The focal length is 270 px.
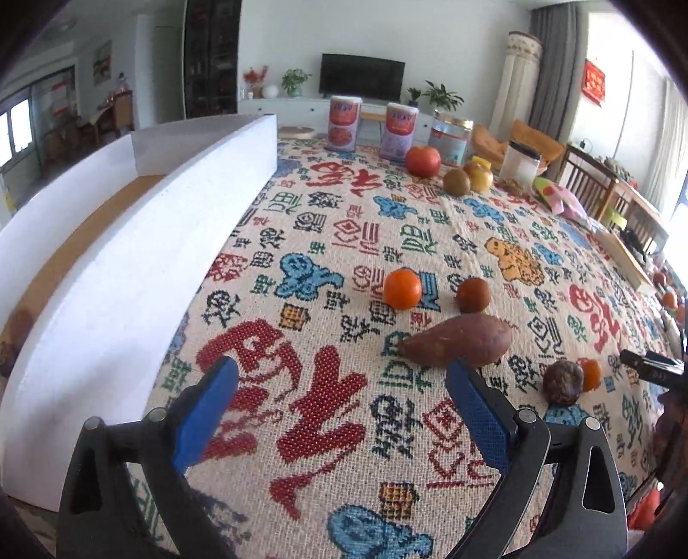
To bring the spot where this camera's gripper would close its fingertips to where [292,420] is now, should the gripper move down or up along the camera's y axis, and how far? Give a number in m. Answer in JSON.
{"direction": "down", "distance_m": 0.048}

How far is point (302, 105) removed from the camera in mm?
2318

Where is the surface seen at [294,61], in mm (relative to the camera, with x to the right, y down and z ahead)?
(-501, -2411, 2077)

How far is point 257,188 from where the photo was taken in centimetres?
33.0

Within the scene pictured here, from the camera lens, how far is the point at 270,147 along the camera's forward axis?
34.6 cm

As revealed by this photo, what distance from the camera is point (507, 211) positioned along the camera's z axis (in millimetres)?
405

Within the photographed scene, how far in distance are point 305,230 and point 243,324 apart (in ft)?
0.437

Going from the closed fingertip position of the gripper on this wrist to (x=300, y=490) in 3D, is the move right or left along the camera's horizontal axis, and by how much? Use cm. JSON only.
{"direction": "left", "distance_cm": 2.2}

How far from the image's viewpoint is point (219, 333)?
0.183m

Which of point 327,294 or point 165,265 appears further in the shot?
point 327,294

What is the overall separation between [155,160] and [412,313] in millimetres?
496

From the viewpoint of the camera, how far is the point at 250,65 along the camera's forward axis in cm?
206.0

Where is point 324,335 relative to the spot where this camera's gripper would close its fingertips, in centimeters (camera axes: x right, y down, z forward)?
(-1.2, 0.2, 6.1)

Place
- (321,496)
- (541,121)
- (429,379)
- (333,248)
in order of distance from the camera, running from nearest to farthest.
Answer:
(321,496) < (429,379) < (333,248) < (541,121)

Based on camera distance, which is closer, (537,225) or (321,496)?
(321,496)

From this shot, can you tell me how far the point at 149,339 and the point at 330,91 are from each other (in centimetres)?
300.7

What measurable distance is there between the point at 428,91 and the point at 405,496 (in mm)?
3071

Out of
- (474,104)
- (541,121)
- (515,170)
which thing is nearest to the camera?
(515,170)

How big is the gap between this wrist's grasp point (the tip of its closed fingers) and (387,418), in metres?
0.061

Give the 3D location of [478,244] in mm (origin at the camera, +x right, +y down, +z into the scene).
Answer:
(175, -51, 304)

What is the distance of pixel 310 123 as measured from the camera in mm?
2444

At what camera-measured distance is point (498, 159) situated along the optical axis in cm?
152.9

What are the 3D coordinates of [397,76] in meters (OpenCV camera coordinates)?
(0.592, -2.157, 2.084)

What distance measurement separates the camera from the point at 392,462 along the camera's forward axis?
0.130 metres

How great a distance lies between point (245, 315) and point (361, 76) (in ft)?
9.683

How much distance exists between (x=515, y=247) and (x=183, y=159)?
551 millimetres

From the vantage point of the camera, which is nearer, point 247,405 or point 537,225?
point 247,405
